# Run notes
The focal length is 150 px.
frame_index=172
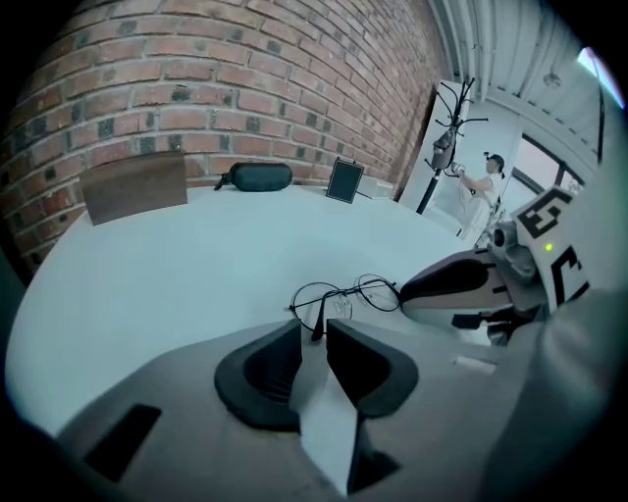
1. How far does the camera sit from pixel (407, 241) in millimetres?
332 mm
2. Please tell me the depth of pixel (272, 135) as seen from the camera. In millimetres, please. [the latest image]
362 mm
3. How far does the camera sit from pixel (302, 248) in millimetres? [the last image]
208 mm
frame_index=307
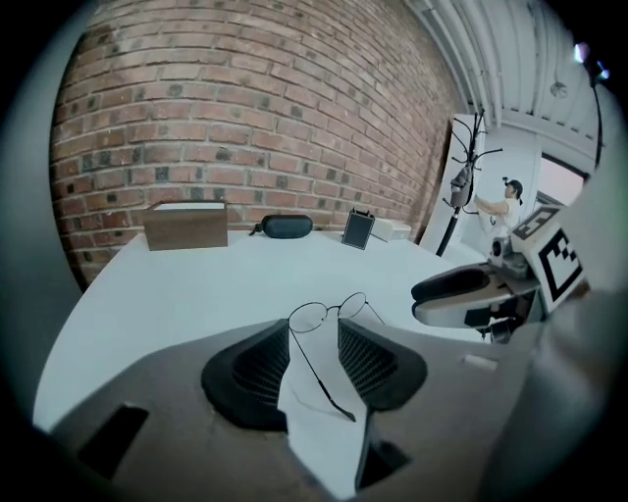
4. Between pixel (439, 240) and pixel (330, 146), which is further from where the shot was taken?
Pixel (439, 240)
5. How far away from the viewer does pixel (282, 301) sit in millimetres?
238 mm
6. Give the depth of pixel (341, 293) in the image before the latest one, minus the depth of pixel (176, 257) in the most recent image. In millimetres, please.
-98 mm
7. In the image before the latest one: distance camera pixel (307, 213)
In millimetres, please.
313 mm
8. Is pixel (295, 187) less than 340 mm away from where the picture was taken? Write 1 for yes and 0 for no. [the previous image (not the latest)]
0
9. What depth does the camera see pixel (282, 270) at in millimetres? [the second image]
313 mm
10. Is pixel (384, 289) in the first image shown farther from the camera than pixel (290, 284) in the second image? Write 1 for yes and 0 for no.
0
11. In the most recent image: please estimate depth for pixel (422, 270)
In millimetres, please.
457 mm
